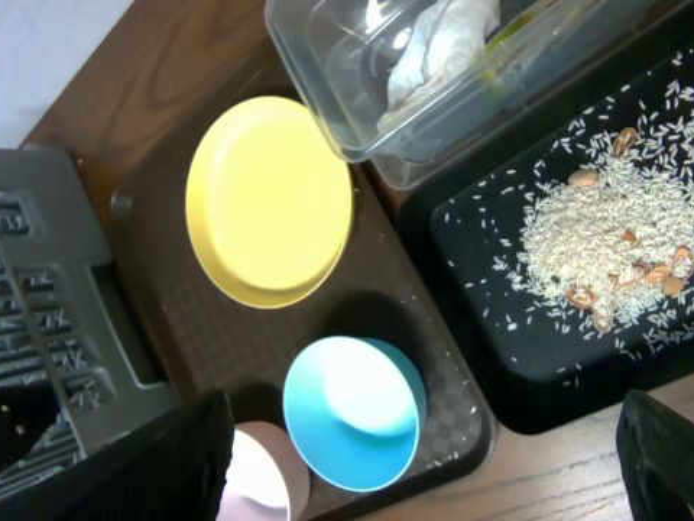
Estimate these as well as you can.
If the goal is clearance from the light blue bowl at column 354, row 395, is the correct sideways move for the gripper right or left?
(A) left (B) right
B
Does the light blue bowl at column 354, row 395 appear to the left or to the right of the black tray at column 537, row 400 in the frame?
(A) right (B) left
B
